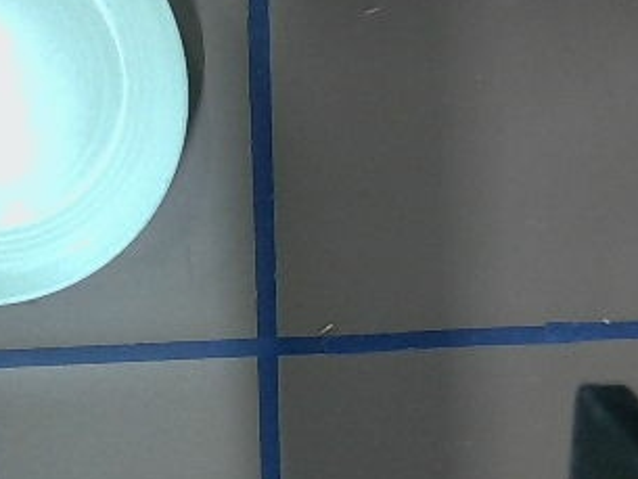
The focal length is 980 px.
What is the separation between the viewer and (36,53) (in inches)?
16.65

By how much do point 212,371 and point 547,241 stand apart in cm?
17.5

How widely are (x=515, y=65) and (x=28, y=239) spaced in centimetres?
23.8

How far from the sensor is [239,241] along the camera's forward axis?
0.470 metres

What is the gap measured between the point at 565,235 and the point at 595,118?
5.8 centimetres

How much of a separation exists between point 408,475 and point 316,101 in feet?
0.672

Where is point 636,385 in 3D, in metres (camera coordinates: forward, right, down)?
(0.519, 0.158, 0.073)

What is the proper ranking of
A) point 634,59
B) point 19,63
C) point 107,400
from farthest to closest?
point 107,400 > point 634,59 > point 19,63

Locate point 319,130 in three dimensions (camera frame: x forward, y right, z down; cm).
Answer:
(45.5, 0.0, -5.1)

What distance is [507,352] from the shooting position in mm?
505

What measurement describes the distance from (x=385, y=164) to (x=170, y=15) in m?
0.125

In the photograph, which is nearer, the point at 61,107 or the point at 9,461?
the point at 61,107

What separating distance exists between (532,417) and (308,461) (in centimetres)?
11.6

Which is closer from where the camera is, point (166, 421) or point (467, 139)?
point (467, 139)

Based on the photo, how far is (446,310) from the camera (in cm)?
49.3

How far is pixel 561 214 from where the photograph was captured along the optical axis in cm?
48.2

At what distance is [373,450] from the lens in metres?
0.517

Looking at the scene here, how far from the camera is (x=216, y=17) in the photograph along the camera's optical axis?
17.01 inches

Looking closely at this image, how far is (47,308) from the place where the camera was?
0.471m

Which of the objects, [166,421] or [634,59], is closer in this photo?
[634,59]

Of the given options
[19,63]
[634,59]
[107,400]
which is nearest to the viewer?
[19,63]

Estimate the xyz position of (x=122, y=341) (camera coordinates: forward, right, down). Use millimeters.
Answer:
(481, -97, 51)

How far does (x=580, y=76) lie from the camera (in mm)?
459
